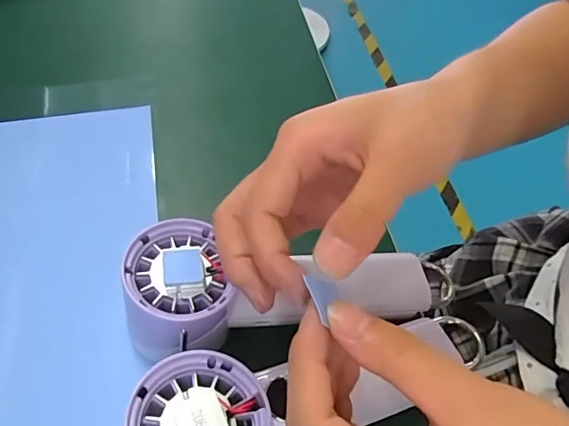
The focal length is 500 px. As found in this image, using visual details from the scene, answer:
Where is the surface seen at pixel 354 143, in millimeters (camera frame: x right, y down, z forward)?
(29, -29, 210)

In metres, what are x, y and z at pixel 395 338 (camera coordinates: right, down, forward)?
(0.039, 0.044, 0.177)

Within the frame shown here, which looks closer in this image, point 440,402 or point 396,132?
point 440,402

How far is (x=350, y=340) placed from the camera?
179 millimetres

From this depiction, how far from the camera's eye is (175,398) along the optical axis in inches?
8.69

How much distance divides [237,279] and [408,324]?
123 mm

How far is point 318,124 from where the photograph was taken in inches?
8.27

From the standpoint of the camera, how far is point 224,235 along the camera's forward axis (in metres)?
0.227

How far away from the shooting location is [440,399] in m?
0.167

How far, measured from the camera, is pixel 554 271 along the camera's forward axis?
38.2 centimetres

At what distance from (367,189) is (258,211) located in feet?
0.148

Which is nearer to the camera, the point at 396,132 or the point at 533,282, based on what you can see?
the point at 396,132

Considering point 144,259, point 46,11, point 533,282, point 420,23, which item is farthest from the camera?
point 420,23

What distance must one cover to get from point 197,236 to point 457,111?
0.486 feet

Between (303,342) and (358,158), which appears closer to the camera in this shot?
(303,342)

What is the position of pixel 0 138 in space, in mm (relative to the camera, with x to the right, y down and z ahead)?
(-242, -63, 407)

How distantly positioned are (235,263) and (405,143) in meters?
0.087

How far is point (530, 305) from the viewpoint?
375mm

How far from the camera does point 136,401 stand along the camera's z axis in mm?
215

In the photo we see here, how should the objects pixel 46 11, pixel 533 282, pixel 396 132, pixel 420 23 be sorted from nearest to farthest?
pixel 396 132 → pixel 533 282 → pixel 46 11 → pixel 420 23

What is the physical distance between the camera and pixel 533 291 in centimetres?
37.9

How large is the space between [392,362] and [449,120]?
10.1 centimetres

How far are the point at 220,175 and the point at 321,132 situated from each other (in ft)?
1.739
